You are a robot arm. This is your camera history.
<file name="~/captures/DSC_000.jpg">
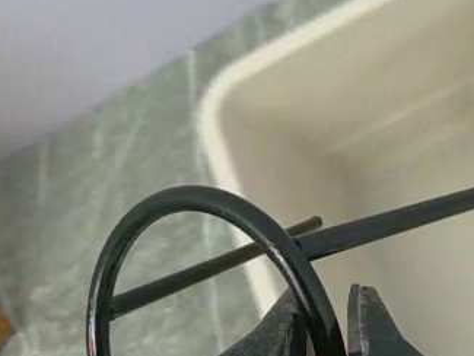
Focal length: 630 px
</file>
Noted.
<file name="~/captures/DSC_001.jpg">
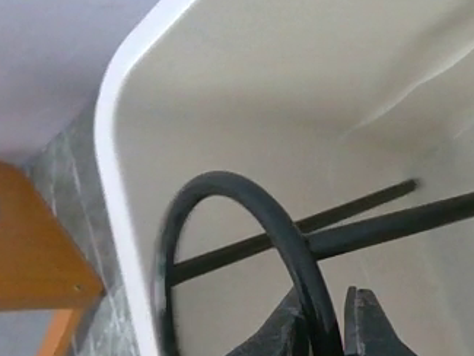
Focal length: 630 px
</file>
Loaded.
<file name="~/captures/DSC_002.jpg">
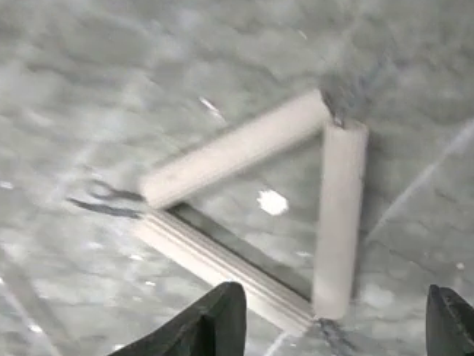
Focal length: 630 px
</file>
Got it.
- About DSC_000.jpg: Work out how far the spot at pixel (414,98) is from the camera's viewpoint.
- ~38.0 cm
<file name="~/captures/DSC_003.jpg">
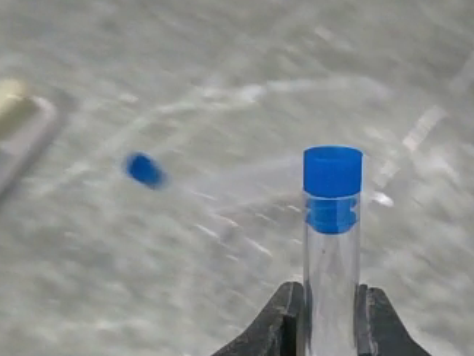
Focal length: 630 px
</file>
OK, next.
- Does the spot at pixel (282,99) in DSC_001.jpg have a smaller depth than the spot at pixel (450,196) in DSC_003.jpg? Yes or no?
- yes
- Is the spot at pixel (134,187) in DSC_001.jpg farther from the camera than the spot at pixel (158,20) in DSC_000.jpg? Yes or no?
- no
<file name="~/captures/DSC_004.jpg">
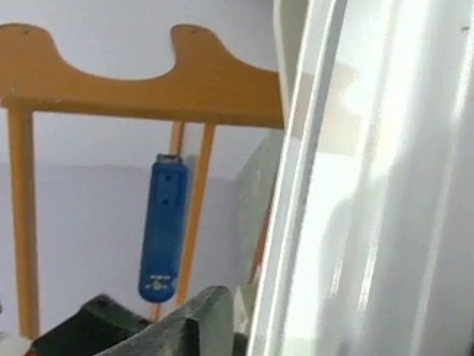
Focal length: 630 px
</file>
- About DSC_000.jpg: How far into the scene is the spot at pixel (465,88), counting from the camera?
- ~38.5 cm
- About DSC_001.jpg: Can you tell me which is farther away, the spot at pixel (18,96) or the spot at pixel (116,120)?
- the spot at pixel (18,96)
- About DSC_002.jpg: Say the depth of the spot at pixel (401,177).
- ~16.7 cm
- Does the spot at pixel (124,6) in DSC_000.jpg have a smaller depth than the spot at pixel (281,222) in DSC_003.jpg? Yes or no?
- no
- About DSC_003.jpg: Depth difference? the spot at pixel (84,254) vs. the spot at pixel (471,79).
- ~7.0 cm
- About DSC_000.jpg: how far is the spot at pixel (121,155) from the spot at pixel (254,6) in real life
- ~16.1 cm
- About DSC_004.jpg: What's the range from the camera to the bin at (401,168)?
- ~10.6 cm
